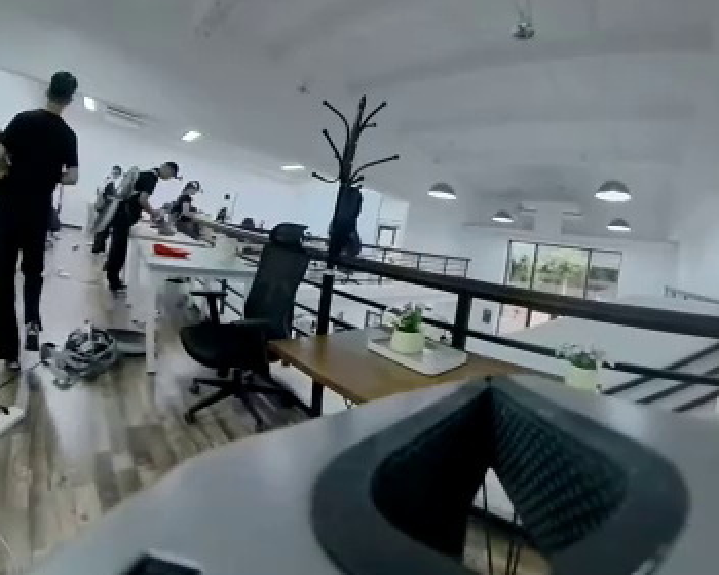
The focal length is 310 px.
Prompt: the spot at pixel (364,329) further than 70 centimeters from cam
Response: yep

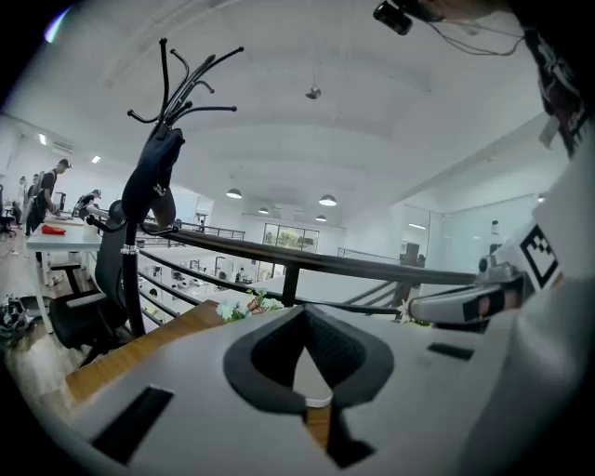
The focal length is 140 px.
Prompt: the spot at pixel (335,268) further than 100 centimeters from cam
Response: nope

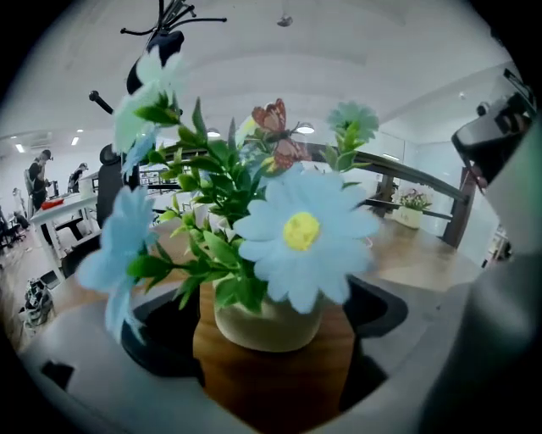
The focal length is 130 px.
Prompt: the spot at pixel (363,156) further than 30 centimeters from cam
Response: yep

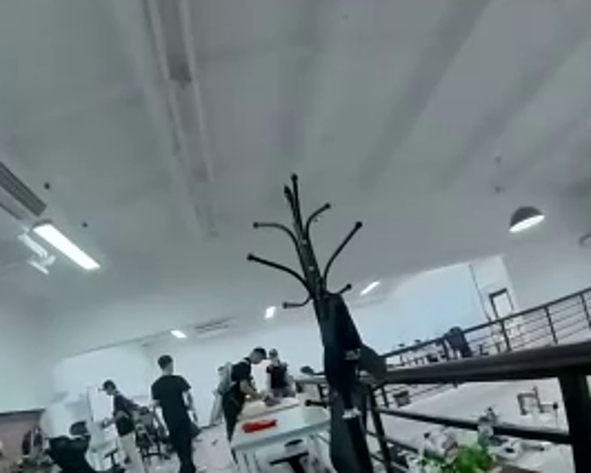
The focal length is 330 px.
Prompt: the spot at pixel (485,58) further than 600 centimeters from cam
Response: nope

